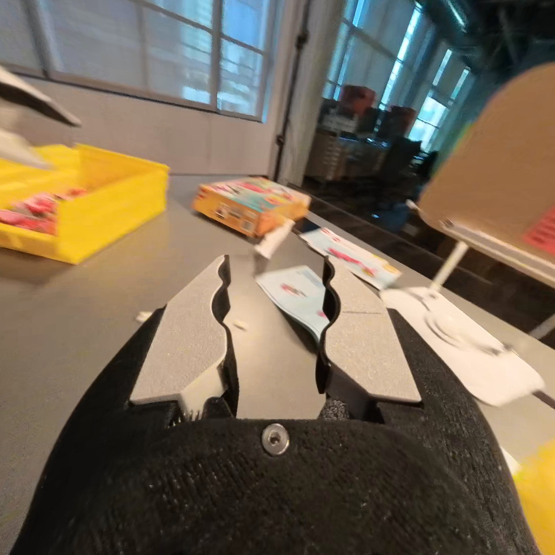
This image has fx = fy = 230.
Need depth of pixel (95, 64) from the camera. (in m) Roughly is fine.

I'd say 2.05 meters.

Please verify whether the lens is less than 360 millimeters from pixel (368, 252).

no

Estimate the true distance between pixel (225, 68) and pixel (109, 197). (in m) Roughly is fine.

Around 3.28 meters.

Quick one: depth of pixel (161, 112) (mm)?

2467 millimeters, roughly.

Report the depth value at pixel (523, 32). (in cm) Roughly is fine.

Looks like 358 centimeters.

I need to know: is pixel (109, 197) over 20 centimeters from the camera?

yes

